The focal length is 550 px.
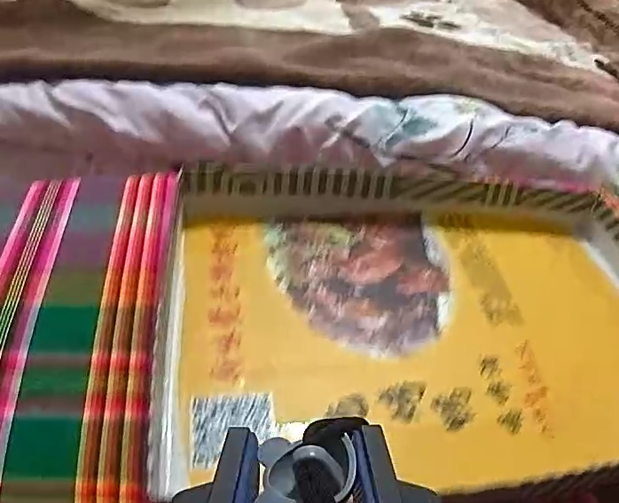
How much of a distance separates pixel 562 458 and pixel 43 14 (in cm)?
87.2

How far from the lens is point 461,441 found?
9.70 inches

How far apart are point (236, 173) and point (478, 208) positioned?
0.180 meters

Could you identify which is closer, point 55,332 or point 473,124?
point 55,332

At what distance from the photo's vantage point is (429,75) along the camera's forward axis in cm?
79.0

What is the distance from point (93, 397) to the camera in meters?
0.246

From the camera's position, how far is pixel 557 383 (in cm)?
28.2

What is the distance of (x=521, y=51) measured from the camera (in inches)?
41.88

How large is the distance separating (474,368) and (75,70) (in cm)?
61.2

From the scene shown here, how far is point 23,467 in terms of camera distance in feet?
0.686

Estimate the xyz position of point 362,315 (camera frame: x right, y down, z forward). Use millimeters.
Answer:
(30, 36, 306)

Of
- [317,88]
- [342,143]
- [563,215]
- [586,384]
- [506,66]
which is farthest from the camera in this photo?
[506,66]

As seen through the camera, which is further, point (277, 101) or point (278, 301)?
point (277, 101)

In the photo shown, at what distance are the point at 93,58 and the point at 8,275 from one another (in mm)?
454

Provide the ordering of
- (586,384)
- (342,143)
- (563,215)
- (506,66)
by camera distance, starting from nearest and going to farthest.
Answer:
(586,384), (563,215), (342,143), (506,66)

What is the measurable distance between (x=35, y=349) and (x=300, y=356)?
5.66 inches

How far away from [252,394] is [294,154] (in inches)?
16.97

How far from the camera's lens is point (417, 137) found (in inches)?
25.95

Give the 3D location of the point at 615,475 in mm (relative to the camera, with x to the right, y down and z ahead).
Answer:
(149, 105, 218)

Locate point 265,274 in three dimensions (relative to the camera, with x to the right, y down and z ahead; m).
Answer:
(-0.026, 0.014, 0.326)

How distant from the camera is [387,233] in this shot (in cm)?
37.3

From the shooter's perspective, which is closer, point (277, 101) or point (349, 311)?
point (349, 311)

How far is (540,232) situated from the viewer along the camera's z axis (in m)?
0.402
